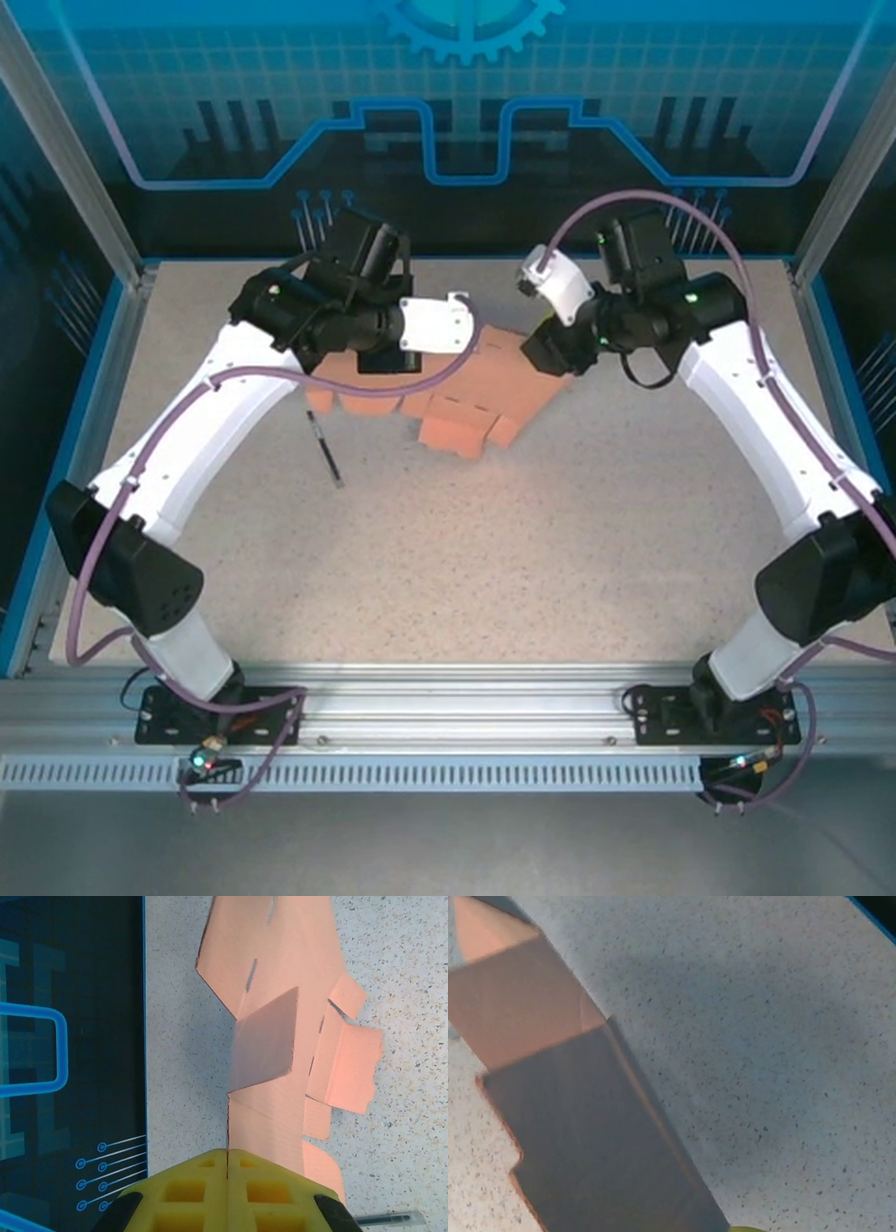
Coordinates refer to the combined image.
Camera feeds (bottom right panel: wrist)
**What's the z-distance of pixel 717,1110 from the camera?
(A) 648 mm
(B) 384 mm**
B

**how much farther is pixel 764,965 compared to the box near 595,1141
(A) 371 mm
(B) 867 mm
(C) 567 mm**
A

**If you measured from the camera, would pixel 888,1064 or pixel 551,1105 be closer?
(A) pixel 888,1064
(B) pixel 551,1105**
B

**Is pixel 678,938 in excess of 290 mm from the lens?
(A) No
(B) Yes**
B

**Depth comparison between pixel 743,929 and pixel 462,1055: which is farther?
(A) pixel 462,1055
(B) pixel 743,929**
B

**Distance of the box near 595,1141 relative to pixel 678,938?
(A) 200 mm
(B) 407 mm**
B

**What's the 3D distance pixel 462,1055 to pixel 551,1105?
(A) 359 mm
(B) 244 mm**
A

